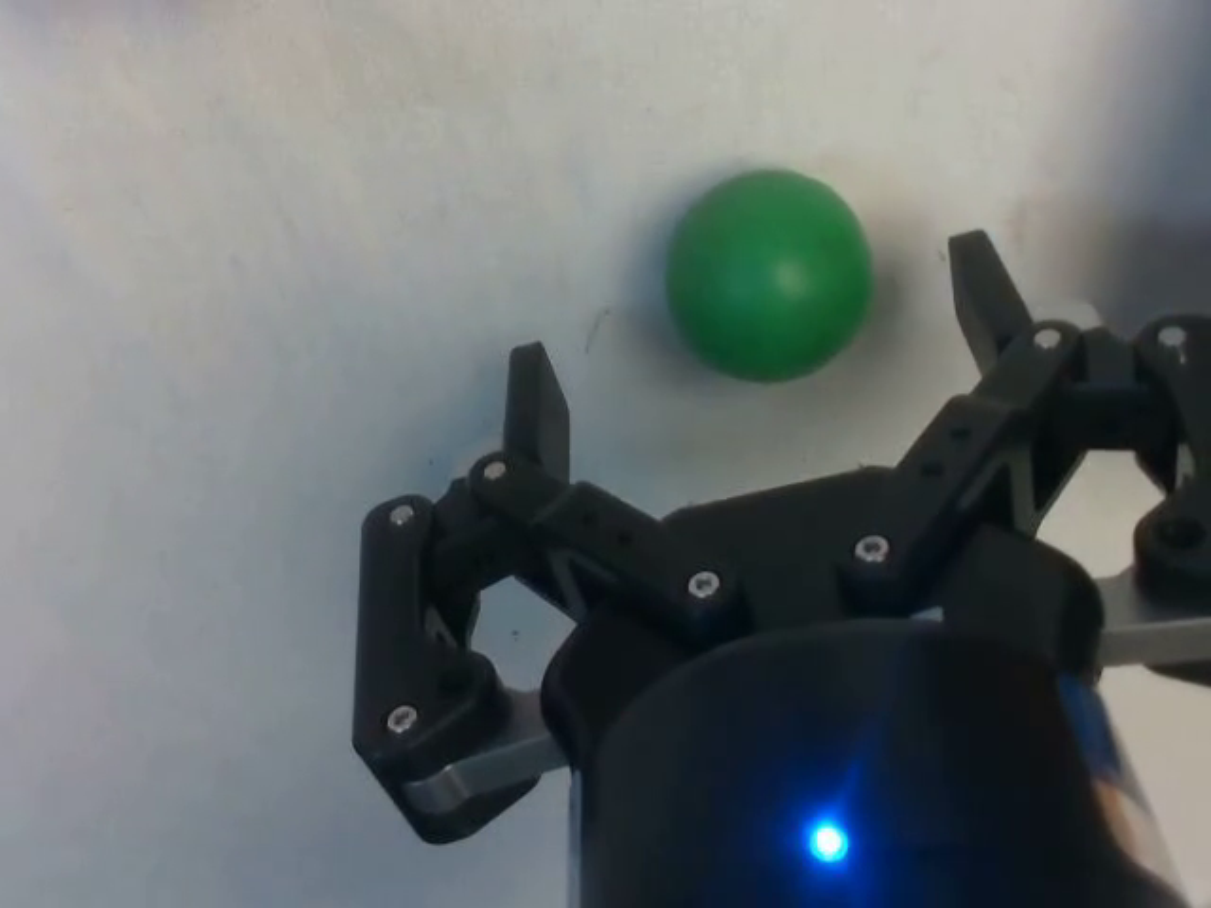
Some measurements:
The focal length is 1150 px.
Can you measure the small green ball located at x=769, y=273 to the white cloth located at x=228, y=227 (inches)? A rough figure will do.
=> 5in
